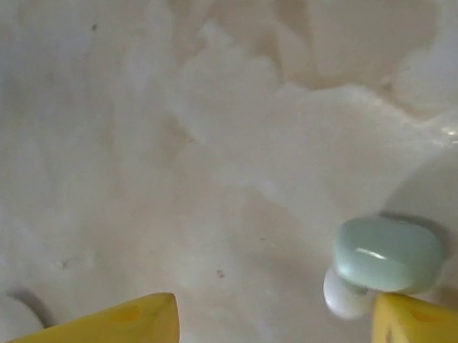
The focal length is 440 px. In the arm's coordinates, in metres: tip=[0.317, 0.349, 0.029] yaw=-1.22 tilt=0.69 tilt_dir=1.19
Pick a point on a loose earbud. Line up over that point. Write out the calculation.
Loose earbud: pixel (387, 253)
Spot straight below the gripper: (311, 292)
Offset right in the image: about 0.021 m
Offset up in the image: about 0.013 m
Image right, in the arm's axes = (cos(yaw), sin(yaw)) = (cos(-1.22), sin(-1.22)) = (0.344, -0.939)
Image up, in the arm's axes = (-sin(yaw), cos(yaw)) = (0.939, 0.344)
Move = offset right * image right + offset up * image up = 0.021 * (0.344, -0.939) + 0.013 * (0.939, 0.344) = (0.019, -0.015) m
New position = tip + move = (0.317, 0.349) + (0.019, -0.015) = (0.336, 0.334) m
Length of the move = sqrt(0.019^2 + (-0.015)^2) = 0.024 m
Lined up before the move (within 0.02 m)? 0.024 >= 0.02, so no
